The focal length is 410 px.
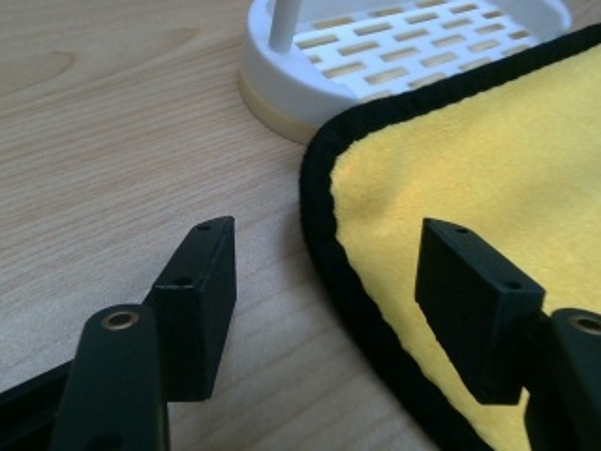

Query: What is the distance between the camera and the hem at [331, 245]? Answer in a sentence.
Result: The hem at [331, 245] is at a depth of 12.3cm.
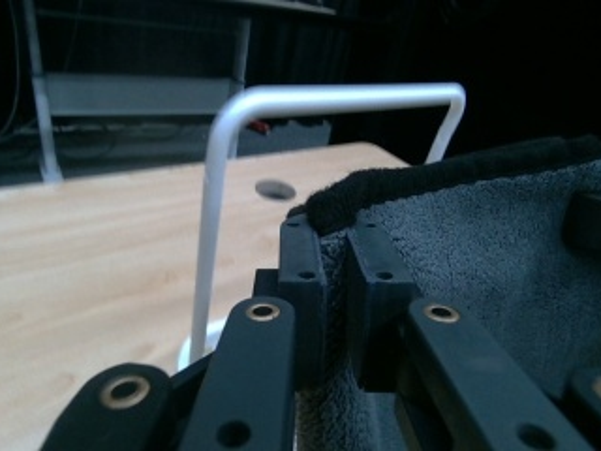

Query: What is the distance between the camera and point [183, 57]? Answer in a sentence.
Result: Along the camera's viewing axis, point [183, 57] is 188.1cm out.
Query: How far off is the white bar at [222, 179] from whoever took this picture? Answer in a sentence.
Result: The distance between the lens and the white bar at [222, 179] is 15.1cm.
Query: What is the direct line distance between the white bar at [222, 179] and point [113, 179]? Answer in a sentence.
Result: In the real scene, the white bar at [222, 179] and point [113, 179] are separated by 33.2cm, point to point.
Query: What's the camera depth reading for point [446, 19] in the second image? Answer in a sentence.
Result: In camera coordinates, point [446, 19] in the second image has a depth of 135.8cm.
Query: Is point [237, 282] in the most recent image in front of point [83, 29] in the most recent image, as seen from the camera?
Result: Yes
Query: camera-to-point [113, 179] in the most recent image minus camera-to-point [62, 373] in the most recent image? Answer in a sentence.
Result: The camera's distance to point [113, 179] in the most recent image is greater than its distance to point [62, 373] in the most recent image by 18.9cm.
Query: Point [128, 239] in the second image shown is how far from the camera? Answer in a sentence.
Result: Point [128, 239] in the second image shown lies at roughly 35.8cm from the camera.
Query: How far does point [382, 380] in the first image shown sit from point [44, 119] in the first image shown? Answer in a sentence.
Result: Point [44, 119] in the first image shown and point [382, 380] in the first image shown are 13.3cm apart.
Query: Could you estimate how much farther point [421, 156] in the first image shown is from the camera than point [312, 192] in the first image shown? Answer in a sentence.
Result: From the viewpoint, point [421, 156] in the first image shown is farther than point [312, 192] in the first image shown by approximately 2.3cm.
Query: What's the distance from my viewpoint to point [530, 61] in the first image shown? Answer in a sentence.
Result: Along the camera's viewing axis, point [530, 61] in the first image shown is 19.0cm out.
